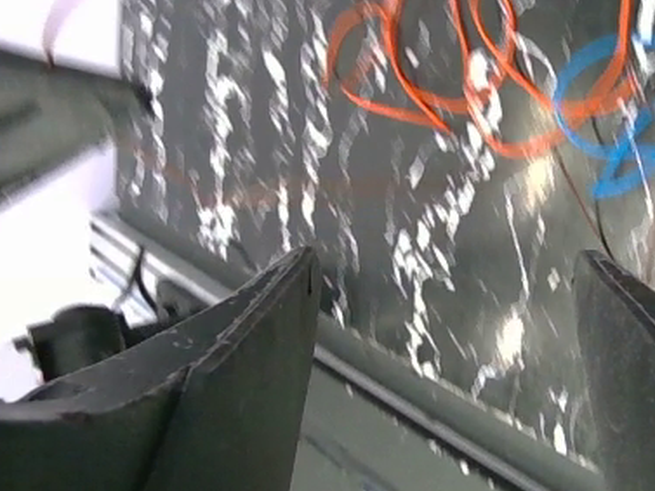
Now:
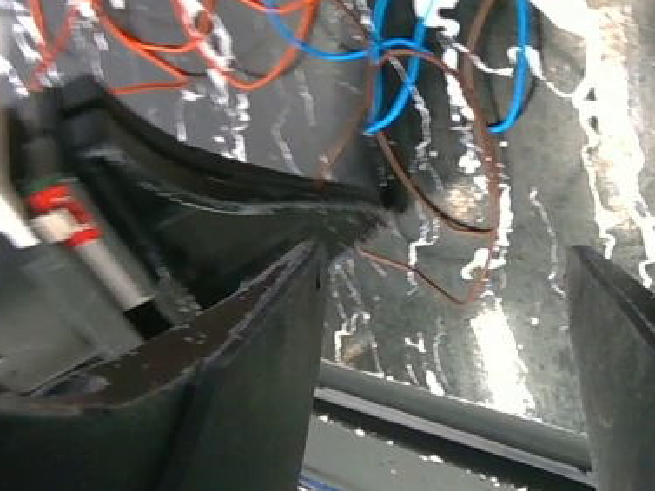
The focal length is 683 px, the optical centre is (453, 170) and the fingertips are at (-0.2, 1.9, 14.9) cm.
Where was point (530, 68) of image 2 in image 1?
out of view
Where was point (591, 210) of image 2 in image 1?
out of view
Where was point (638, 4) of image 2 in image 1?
out of view
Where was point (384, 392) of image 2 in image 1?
[492, 437]
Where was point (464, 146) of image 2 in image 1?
out of view
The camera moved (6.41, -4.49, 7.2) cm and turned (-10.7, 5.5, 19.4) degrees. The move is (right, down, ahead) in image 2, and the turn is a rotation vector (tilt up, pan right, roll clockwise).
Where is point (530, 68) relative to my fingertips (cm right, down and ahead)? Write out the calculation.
In image 1: out of view, so can't triangulate
Depth by eye ~ 21.9 cm
Right of the camera = (x - centre x) * depth / focal length = (530 - 453) * 21.9 / 683 = 2.5 cm
Down from the camera = (y - centre y) * depth / focal length = (68 - 170) * 21.9 / 683 = -3.3 cm
From the fingertips = (right, down, depth) - fingertips = (2.5, -3.3, 21.9) - (-0.2, 1.9, 14.9) = (2.7, -5.2, 7.0) cm
Would closing now pinch that exact spot? no
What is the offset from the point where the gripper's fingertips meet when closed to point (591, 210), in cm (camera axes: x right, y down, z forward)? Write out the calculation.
In image 1: out of view, so can't triangulate
Depth by eye ~ 22.9 cm
Right of the camera = (x - centre x) * depth / focal length = (591 - 453) * 22.9 / 683 = 4.6 cm
Down from the camera = (y - centre y) * depth / focal length = (210 - 170) * 22.9 / 683 = 1.3 cm
From the fingertips = (right, down, depth) - fingertips = (4.6, 1.3, 22.9) - (-0.2, 1.9, 14.9) = (4.8, -0.6, 8.0) cm
Would closing now pinch that exact spot? no
